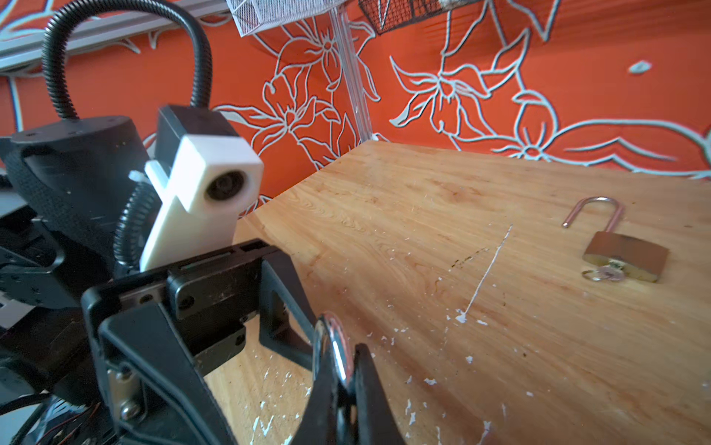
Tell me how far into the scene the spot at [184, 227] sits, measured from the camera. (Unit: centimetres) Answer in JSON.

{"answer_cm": 13.6}

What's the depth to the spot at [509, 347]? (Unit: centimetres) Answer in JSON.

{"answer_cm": 24.9}

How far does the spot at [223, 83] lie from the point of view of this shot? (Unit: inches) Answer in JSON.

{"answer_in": 23.9}

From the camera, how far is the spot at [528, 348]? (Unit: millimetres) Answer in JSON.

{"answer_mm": 244}

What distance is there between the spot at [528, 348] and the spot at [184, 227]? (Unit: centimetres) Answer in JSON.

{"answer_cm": 31.0}

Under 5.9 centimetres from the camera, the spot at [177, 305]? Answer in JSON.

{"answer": false}

